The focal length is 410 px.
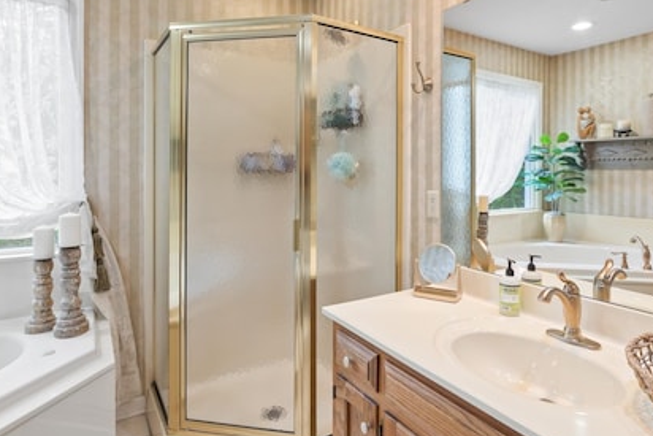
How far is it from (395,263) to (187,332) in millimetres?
1011

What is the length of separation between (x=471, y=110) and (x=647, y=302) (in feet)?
2.91

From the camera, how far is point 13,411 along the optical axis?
1415mm

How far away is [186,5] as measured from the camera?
7.70 feet

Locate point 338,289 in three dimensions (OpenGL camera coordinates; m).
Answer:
(0.07, -0.32, -1.96)

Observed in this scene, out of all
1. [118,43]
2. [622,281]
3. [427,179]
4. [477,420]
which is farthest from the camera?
[118,43]

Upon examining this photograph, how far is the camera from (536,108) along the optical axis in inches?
53.8

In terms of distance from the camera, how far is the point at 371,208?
1.98m

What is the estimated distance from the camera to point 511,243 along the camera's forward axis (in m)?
1.51

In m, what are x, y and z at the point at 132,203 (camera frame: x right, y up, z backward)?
(-1.05, 0.09, -2.34)

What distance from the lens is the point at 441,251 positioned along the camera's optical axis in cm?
163

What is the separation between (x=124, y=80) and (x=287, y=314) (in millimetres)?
1532

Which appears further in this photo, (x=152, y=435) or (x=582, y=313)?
(x=152, y=435)

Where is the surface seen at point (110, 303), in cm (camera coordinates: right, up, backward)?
(-110, -43, -226)

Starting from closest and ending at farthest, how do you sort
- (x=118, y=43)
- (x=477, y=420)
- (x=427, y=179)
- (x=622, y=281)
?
1. (x=477, y=420)
2. (x=622, y=281)
3. (x=427, y=179)
4. (x=118, y=43)

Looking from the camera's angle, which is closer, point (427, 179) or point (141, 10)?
point (427, 179)

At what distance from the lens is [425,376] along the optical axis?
1046 mm

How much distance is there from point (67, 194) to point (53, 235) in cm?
28

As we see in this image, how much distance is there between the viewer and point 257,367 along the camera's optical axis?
1.99 meters

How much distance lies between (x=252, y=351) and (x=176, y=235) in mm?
639

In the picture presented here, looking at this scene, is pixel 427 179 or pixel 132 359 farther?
pixel 132 359

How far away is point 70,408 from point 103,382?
0.15 meters

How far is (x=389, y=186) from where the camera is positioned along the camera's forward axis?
77.8 inches
